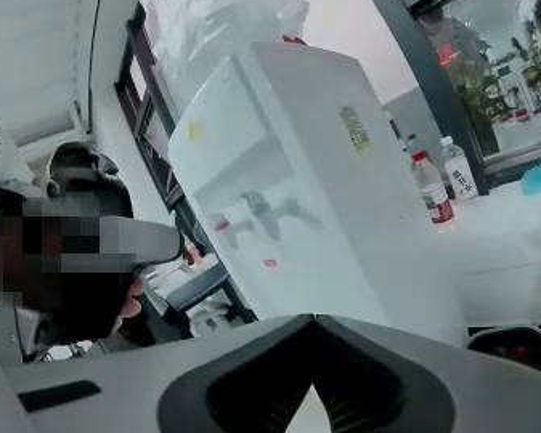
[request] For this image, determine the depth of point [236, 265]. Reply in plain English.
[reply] About 17.8 inches.
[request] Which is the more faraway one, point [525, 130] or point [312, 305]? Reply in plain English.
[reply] Point [525, 130] is more distant.
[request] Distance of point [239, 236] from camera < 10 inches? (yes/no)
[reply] No.
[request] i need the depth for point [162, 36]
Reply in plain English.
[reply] 14.6 inches, roughly.
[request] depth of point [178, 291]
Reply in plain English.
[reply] Looks like 52.8 inches.
